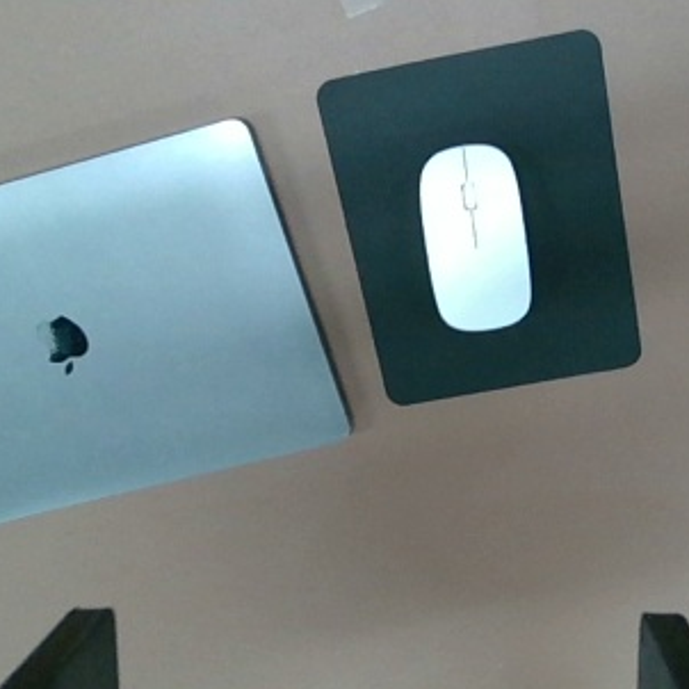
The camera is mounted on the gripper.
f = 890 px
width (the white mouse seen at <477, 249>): 5.7 cm.
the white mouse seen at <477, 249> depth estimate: 50.9 cm.
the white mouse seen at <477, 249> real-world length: 10.8 cm.
